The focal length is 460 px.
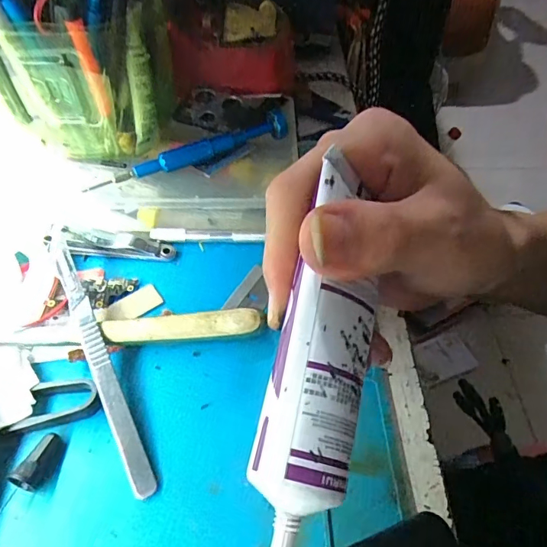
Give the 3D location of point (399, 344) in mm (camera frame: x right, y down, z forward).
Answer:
(62, 35, 227)

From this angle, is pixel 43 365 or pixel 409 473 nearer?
pixel 409 473

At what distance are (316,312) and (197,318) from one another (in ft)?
0.307

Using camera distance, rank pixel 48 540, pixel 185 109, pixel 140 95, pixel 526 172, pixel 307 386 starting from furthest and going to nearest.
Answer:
pixel 526 172, pixel 185 109, pixel 140 95, pixel 48 540, pixel 307 386

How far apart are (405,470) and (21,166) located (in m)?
0.251

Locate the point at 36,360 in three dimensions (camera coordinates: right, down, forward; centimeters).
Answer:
(-11.2, 4.1, 21.6)

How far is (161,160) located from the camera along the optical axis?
254 mm

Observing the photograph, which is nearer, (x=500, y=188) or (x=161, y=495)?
(x=161, y=495)

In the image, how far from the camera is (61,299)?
0.234 meters

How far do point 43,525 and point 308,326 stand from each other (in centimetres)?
13.2

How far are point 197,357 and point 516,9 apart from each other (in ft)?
8.892

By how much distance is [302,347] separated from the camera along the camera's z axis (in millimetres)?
136

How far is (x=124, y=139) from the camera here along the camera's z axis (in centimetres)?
25.4

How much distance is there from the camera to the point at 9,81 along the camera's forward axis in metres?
0.226

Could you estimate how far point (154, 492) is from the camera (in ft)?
0.591

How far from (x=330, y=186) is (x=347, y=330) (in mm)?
48

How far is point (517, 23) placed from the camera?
222.4 centimetres

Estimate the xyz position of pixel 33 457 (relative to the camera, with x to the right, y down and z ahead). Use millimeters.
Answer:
(-95, 73, 181)

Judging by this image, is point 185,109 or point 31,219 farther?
point 185,109

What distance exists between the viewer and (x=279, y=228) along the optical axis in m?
0.156

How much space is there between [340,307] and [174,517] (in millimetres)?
107

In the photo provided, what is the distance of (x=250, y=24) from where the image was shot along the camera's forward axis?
316 millimetres

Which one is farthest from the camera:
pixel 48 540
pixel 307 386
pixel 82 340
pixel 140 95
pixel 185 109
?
pixel 185 109
